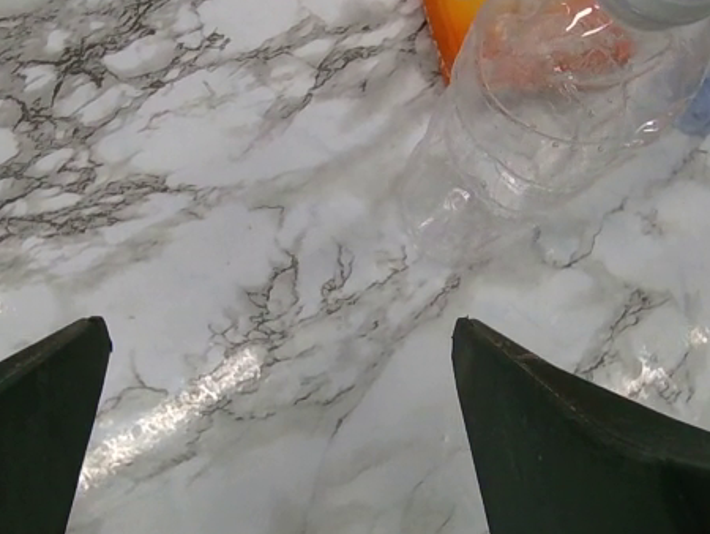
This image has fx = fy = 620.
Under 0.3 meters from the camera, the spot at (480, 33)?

Yep.

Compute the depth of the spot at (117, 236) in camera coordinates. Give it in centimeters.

Approximately 30 centimeters.

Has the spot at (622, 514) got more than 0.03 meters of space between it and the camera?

Yep.

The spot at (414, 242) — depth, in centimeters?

Maybe 32 centimeters.

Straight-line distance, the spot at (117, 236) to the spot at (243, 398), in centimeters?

~10 centimeters

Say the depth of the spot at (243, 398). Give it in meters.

It's about 0.29 meters away.

